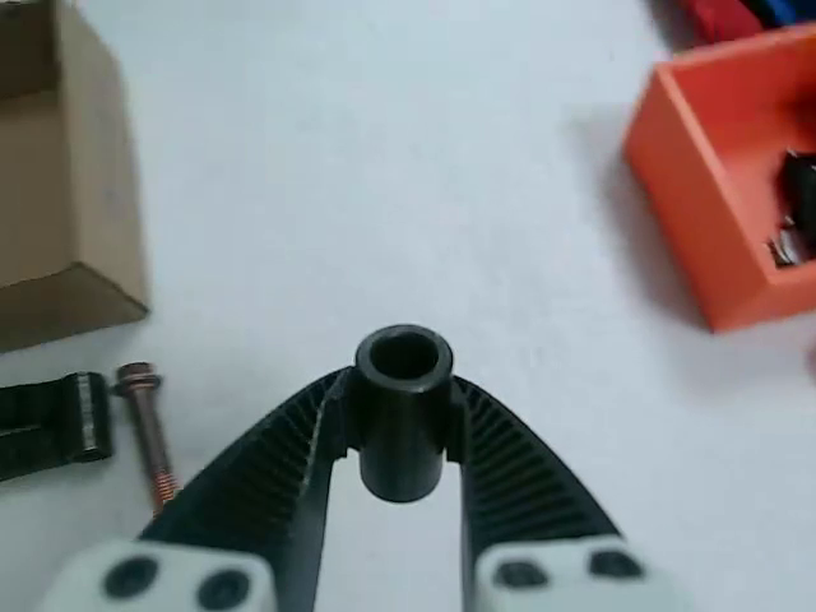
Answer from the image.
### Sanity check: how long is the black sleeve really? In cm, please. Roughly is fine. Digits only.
4

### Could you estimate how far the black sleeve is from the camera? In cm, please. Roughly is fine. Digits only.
13

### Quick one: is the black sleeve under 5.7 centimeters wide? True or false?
true

